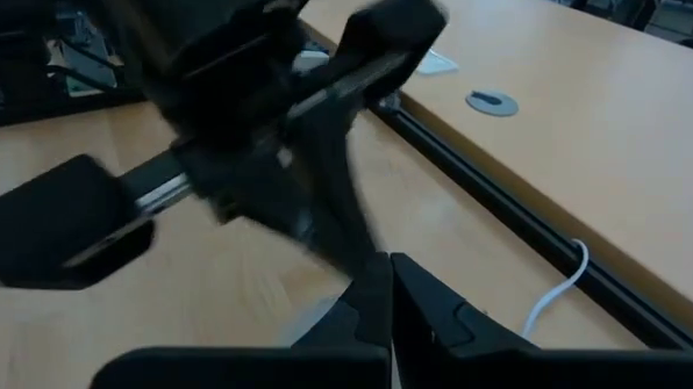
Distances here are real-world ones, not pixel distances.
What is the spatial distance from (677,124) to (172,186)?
0.59m

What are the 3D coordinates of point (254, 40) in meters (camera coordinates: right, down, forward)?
(-0.033, -0.055, 0.135)

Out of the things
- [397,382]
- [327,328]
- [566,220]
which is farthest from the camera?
[566,220]

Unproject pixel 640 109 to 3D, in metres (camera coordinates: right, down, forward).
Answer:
(0.390, -0.113, 0.495)

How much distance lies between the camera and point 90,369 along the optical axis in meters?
0.22

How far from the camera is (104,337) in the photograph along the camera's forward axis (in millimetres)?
233

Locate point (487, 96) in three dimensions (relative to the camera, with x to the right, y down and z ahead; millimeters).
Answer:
(179, -124, 479)

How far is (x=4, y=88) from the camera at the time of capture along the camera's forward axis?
38.4cm

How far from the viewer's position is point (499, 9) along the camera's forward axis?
2.427ft

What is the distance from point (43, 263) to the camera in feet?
0.40

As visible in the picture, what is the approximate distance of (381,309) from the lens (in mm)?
70

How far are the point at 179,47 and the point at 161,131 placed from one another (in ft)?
1.00

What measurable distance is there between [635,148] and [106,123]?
579 mm

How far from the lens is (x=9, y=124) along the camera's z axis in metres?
0.37

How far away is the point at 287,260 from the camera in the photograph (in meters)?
0.28

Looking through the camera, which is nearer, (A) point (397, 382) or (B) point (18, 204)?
(B) point (18, 204)

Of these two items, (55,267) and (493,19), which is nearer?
(55,267)

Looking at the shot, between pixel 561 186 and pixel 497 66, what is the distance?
0.26 meters

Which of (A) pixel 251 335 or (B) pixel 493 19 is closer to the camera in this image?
(A) pixel 251 335

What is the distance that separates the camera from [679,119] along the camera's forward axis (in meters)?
0.49

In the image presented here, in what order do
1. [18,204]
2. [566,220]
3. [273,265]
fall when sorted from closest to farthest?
[18,204], [273,265], [566,220]

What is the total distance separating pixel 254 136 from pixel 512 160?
32.2 cm

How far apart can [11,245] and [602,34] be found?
34.54 inches
